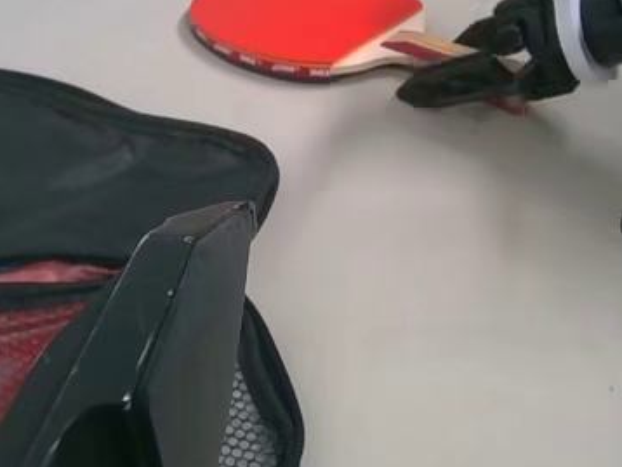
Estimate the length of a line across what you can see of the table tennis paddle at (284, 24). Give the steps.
Physical size ≈ 17.1 cm
Edges: (191, 24), (423, 24)
Size in the image = 423 − 191 = 232 px
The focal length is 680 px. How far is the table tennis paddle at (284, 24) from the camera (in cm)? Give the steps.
Depth = focal length × physical size ÷ size in the image = 680 × 17.1 ÷ 232 = 50.1 cm
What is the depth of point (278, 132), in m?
0.41
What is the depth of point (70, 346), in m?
0.06
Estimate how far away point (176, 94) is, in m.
0.44
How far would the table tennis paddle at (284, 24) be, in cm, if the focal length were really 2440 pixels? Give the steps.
Depth = focal length × physical size ÷ size in the image = 2440 × 17.1 ÷ 232 = 179.8 cm
